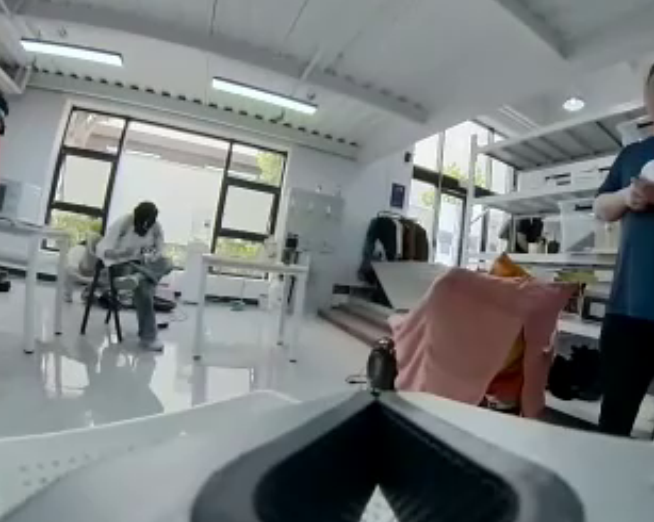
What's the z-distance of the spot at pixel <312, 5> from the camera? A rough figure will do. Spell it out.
two hundred twenty centimetres
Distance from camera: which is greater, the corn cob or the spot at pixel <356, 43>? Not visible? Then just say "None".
None
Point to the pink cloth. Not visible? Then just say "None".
<476, 333>
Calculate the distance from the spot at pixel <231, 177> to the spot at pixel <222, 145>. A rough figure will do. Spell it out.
fifty-three centimetres
